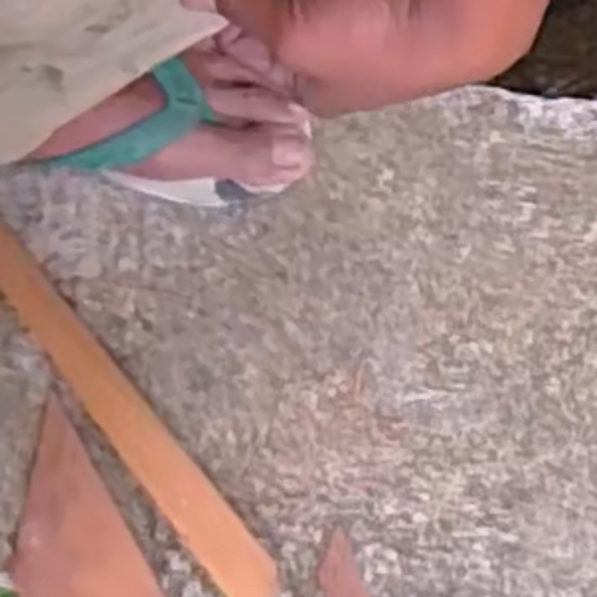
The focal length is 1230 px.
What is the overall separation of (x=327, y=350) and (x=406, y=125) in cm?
12.7

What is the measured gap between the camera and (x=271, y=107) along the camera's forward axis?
2.065 feet

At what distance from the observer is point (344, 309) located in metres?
0.64

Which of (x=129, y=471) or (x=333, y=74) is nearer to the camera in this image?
(x=333, y=74)

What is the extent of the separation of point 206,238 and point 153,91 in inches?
3.28

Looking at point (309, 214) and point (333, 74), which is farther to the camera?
point (309, 214)

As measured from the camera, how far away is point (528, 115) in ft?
2.11

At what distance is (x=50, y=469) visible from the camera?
641mm

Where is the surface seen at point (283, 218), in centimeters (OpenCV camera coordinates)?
(-0.8, -4.2, 65.1)

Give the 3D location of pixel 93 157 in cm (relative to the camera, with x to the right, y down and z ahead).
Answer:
(-10.0, -7.0, 61.8)

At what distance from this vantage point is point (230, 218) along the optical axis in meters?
0.65

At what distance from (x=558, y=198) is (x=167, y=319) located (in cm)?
21.4

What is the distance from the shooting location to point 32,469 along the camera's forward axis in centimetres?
64.5

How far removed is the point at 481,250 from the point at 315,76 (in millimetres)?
189

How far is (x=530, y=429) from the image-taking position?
2.039ft

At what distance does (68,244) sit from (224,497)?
0.15m

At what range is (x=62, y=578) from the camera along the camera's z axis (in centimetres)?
62.6

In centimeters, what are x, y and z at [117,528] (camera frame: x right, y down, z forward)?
(-8.9, 11.4, 63.1)

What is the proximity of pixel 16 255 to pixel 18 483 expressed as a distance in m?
0.12

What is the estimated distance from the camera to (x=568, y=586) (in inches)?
23.96
